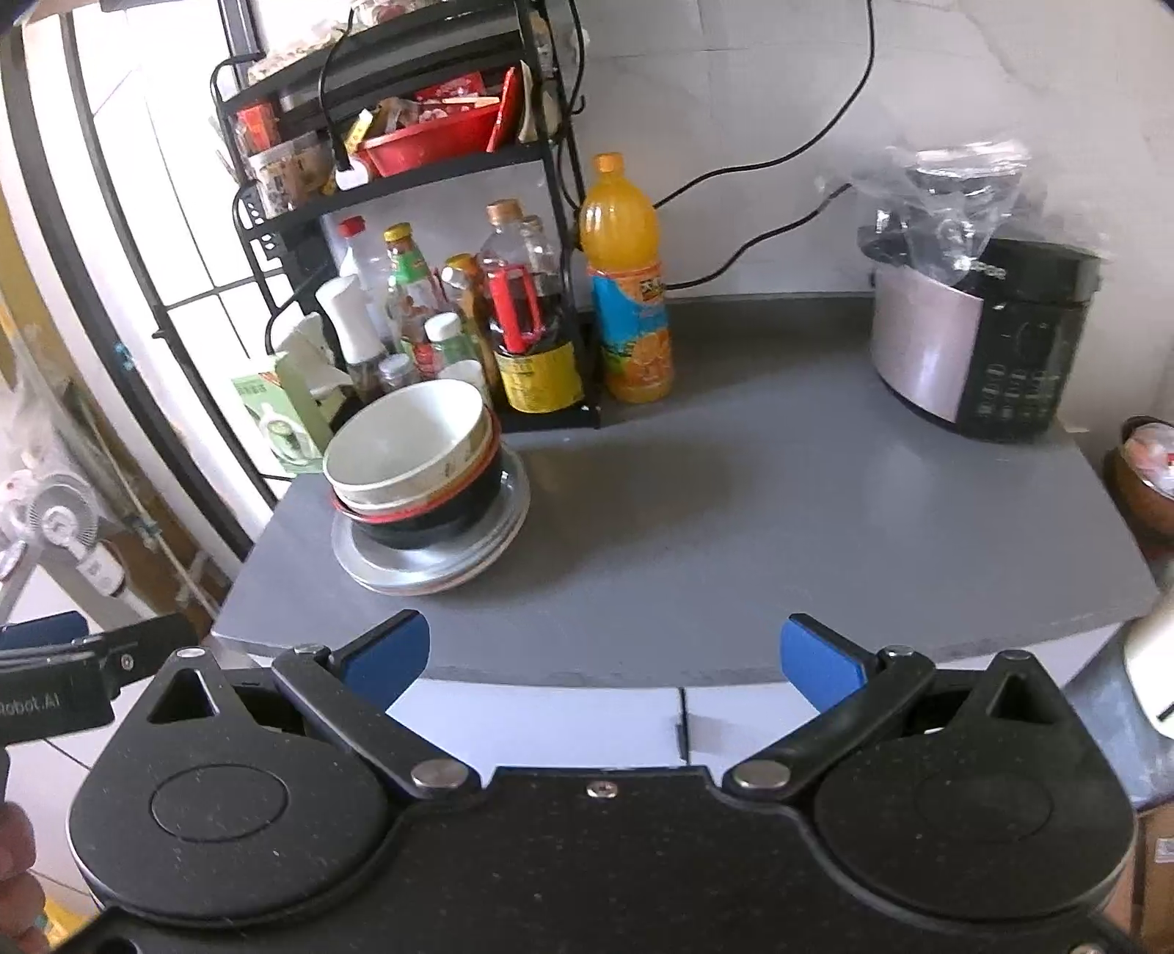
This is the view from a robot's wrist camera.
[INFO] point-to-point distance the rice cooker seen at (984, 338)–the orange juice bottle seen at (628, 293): 37.0 cm
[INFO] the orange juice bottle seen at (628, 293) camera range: 54.9 cm
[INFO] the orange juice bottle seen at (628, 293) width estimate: 7.4 cm
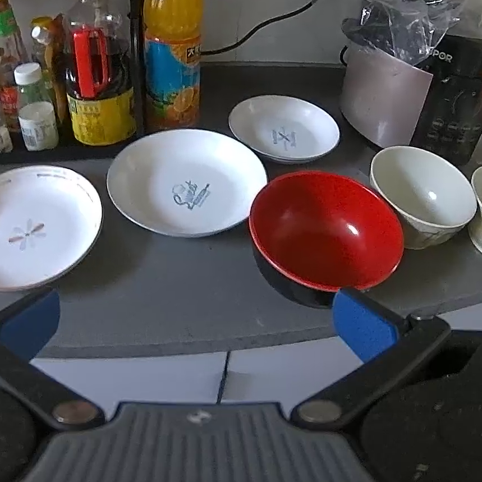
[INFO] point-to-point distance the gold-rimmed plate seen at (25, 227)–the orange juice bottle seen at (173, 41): 31.8 cm
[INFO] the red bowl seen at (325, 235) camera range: 49.2 cm
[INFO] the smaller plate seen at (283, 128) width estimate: 17.4 cm
